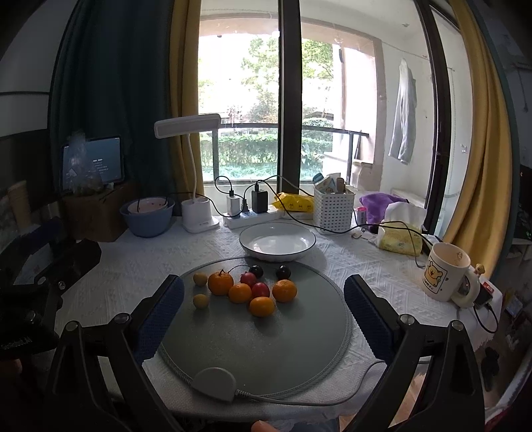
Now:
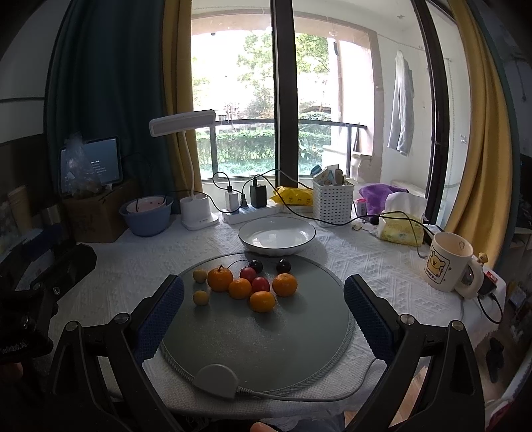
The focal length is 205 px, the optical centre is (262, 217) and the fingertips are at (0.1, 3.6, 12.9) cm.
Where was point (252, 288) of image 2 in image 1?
[252, 293]
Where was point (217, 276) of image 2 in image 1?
[218, 280]
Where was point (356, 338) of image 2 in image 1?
[353, 345]
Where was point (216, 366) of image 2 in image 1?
[215, 369]
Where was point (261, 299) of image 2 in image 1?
[260, 304]
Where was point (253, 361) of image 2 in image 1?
[251, 364]
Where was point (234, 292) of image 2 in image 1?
[234, 297]
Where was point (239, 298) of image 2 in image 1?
[239, 302]
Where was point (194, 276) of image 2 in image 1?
[194, 279]
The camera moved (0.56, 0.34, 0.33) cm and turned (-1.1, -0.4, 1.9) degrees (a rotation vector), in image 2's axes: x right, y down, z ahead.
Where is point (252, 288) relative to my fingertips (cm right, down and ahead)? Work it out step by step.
In image 1: (252, 293)
Lens distortion: small
With the camera's turn undone = (252, 293) rotated by (1.1, 0.4, -1.9) degrees = (256, 289)
Parallax in x = 256 - 252 = 4 px, too small to triangulate
Depth by eye ≈ 30.9 cm
Right of the camera ≈ -1.6 cm
Down from the camera ≈ 11.2 cm
From the fingertips = (right, down, depth) - fingertips = (-1.6, 11.2, 30.9) - (0.1, 3.6, 12.9) = (-1.7, 7.6, 18.0) cm
If I closed now, would that point be between the fingertips? no
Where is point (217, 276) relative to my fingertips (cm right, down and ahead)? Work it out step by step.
In image 1: (218, 280)
Lens distortion: small
With the camera's turn undone = (218, 280) rotated by (1.1, 0.4, -1.9) degrees = (222, 277)
Parallax in x = 222 - 217 = 5 px, too small to triangulate
Depth by eye ≈ 31.8 cm
Right of the camera ≈ -7.3 cm
Down from the camera ≈ 9.6 cm
From the fingertips = (right, down, depth) - fingertips = (-7.3, 9.6, 31.8) - (0.1, 3.6, 12.9) = (-7.4, 6.0, 18.9) cm
If I closed now, would that point be between the fingertips? no
